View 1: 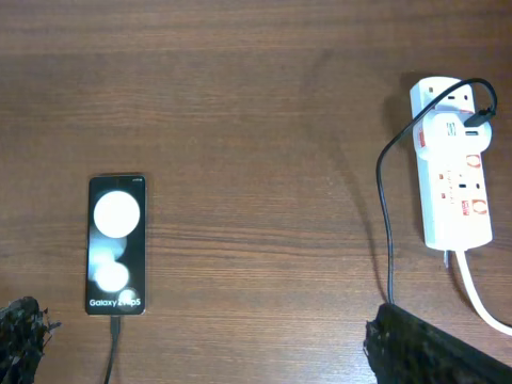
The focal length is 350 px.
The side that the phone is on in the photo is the left.
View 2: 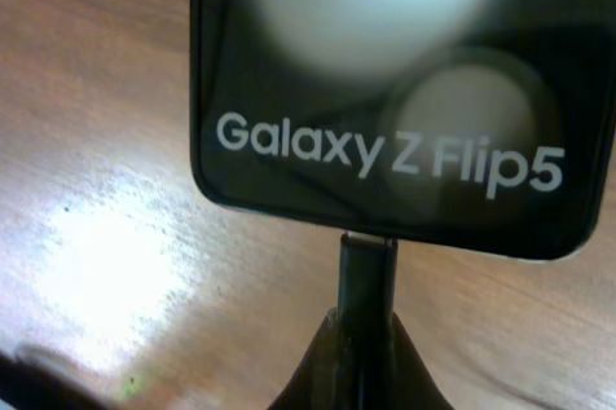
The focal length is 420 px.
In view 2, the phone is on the right.
